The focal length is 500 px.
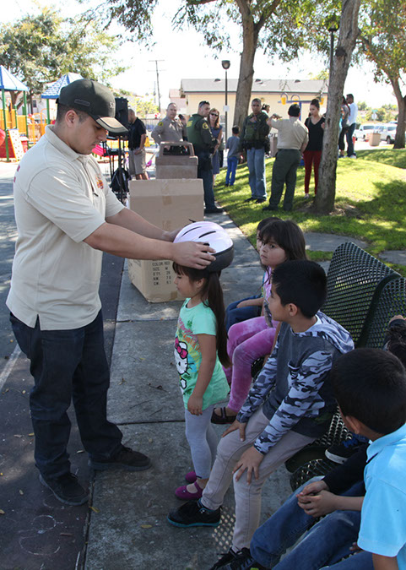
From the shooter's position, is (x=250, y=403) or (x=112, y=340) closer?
(x=250, y=403)

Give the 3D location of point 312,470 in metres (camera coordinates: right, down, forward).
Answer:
(0.48, 0.80, 2.15)

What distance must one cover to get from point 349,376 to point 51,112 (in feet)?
124

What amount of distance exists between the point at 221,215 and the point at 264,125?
224cm

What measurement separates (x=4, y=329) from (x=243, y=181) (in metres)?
9.89

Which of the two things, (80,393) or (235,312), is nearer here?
(80,393)

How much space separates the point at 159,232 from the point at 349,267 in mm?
1175

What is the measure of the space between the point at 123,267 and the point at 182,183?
236cm

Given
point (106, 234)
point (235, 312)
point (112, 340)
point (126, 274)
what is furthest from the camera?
point (126, 274)

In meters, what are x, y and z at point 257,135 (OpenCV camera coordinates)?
(1.17, -3.18, 10.53)

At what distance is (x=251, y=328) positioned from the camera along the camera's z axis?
3.44m

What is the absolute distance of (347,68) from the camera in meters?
8.59

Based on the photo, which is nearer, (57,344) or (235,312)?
(57,344)

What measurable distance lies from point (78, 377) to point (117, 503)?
723 millimetres

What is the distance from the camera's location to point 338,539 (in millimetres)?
1774

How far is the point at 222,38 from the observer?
66.5ft

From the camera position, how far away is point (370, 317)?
2564 millimetres

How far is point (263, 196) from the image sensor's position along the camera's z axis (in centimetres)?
1079

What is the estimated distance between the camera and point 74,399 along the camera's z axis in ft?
9.66

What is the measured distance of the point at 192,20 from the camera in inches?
723

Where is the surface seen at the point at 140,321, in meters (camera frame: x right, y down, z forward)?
(-0.65, 0.38, 5.13)

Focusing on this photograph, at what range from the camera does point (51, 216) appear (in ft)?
7.48

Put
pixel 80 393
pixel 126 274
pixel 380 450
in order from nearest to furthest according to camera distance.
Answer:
pixel 380 450 → pixel 80 393 → pixel 126 274
